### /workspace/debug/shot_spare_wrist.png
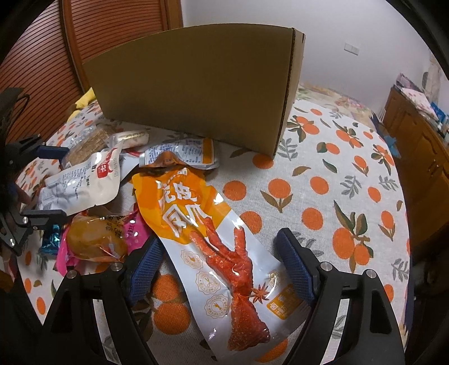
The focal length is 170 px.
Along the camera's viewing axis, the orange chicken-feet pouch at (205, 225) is 110 mm out.
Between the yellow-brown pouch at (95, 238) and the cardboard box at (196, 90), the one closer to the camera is the yellow-brown pouch.
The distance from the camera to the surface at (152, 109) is 186 mm.
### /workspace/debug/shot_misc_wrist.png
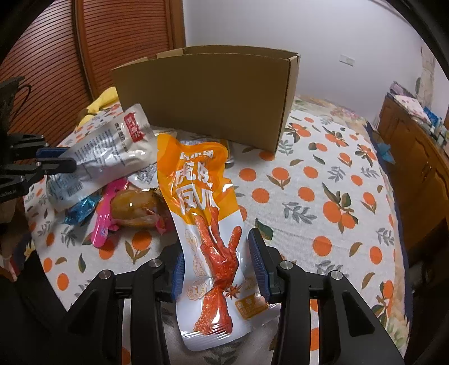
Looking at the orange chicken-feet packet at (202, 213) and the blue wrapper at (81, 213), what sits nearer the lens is the orange chicken-feet packet.
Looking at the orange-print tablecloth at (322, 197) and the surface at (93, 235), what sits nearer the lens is the surface at (93, 235).
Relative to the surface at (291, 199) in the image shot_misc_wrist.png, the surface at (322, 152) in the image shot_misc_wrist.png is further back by 50 mm.
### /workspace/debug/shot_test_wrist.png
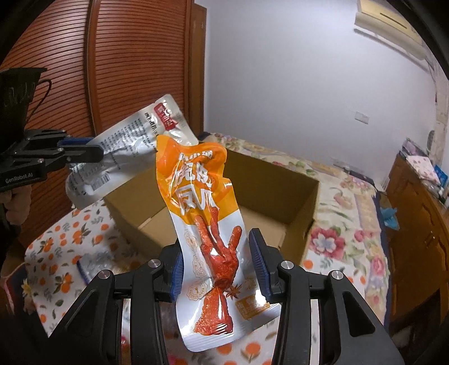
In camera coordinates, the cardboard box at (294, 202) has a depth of 310 mm.
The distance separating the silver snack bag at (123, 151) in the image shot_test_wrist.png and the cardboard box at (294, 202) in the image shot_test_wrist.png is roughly 296 mm.
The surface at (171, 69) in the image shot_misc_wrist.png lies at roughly 180 mm from the camera.
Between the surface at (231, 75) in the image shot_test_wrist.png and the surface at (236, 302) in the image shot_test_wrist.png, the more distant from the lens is the surface at (231, 75) in the image shot_test_wrist.png.
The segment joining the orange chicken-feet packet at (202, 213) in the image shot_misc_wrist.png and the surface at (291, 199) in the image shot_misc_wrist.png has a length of 101 mm.
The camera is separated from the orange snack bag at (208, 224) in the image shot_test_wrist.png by 113 mm.
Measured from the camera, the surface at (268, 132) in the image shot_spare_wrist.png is 144 mm away.
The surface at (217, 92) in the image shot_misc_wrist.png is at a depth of 185 mm.
